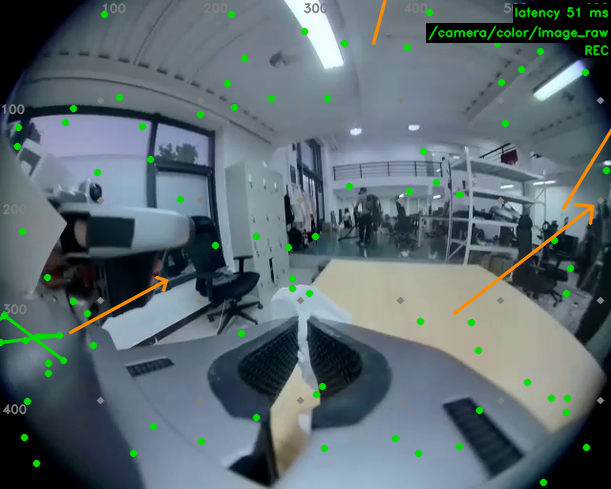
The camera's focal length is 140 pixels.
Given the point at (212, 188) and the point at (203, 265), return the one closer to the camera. The point at (203, 265).
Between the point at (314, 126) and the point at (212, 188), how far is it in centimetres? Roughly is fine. 204 cm.
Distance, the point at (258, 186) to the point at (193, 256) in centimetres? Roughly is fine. 117 cm.
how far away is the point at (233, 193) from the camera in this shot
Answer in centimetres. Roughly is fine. 171 cm.
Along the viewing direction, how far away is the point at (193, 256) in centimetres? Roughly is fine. 113 cm.
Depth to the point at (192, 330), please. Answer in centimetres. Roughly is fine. 122 cm.
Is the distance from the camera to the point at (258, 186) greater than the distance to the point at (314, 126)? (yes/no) No.
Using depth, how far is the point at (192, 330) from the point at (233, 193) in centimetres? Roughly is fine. 172 cm.
